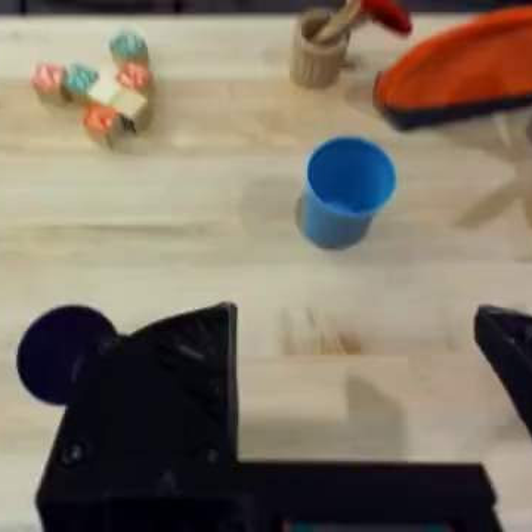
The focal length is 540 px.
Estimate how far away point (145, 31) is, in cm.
63.3
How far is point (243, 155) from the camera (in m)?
0.572
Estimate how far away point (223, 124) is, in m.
0.586
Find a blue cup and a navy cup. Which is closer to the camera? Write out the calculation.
Blue cup: at (349, 189), depth ~ 52.6 cm
Navy cup: at (58, 352), depth ~ 43.6 cm
Compare the depths: 43.6 < 52.6
Closer to the camera: navy cup
